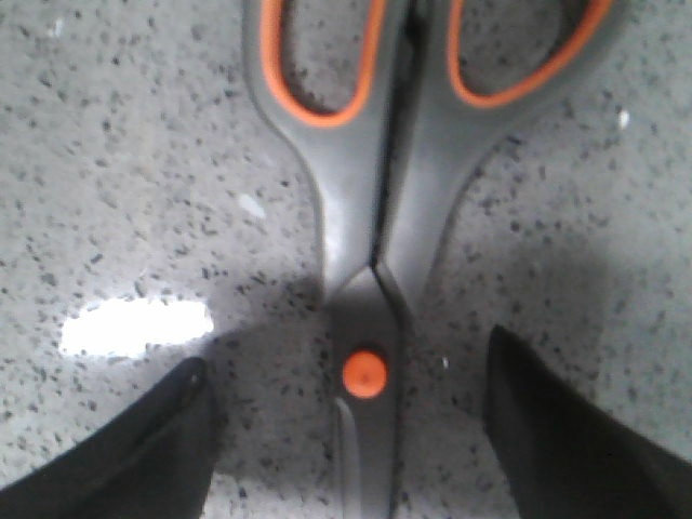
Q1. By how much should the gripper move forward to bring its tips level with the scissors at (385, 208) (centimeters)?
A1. 1.7 cm

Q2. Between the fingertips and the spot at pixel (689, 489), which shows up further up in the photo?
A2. the fingertips

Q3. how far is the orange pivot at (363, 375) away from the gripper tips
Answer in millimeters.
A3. 5 mm

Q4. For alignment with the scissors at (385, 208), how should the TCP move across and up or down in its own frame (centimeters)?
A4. right: 0.6 cm / up: 3.7 cm

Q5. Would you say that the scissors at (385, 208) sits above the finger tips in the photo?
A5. yes

